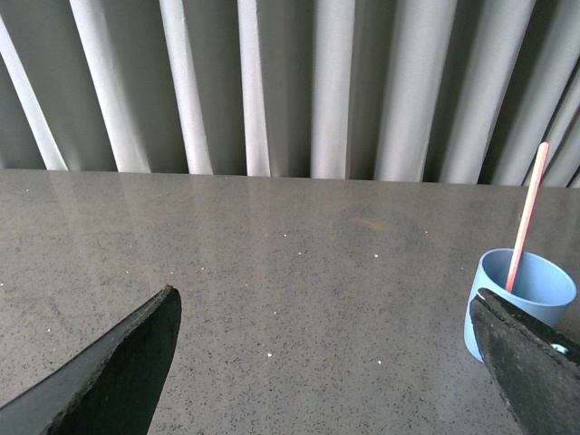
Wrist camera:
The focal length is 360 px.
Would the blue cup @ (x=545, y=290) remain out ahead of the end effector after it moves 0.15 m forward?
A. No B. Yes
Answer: B
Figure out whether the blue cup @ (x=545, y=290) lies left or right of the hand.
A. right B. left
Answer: A
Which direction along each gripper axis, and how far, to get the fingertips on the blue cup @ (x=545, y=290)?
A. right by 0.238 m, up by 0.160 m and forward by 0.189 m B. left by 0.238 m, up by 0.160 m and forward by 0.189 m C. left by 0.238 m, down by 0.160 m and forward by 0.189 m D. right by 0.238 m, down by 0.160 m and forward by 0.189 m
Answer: D
